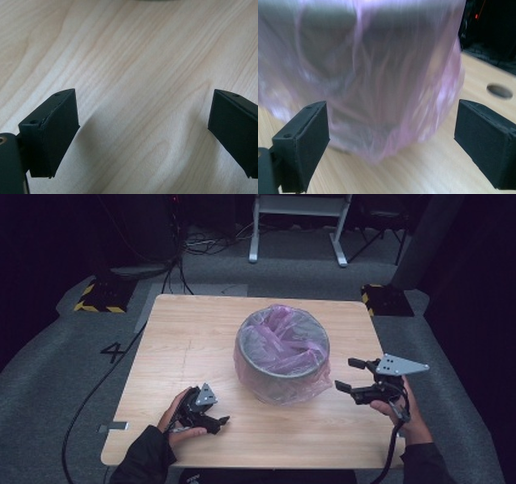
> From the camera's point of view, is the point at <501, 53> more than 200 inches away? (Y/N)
N
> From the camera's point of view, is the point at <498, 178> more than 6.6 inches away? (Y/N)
N
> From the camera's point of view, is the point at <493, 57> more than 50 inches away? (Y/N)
Y
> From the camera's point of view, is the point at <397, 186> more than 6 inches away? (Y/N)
Y
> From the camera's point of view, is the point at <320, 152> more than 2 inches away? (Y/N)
Y
